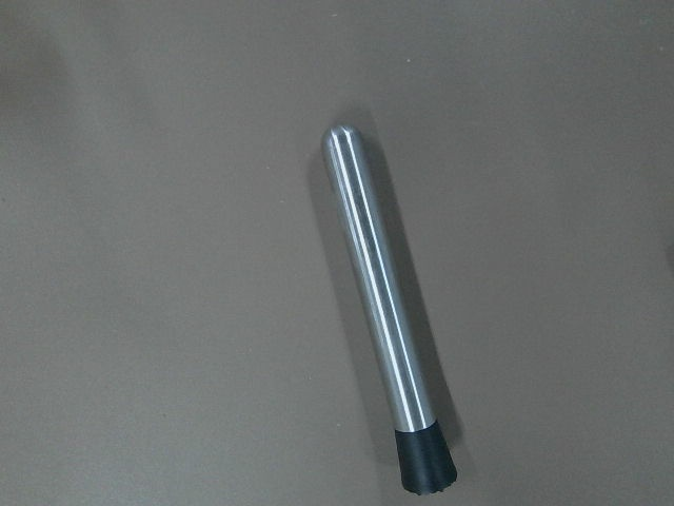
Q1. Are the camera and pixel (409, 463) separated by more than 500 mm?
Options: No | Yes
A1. No

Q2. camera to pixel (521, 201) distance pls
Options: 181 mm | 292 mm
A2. 292 mm

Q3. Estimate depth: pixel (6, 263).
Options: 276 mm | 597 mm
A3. 276 mm

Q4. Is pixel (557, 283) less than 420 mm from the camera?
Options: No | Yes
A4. Yes

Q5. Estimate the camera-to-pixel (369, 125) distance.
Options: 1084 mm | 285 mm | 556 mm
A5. 285 mm

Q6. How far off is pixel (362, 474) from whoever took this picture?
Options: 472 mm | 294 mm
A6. 294 mm

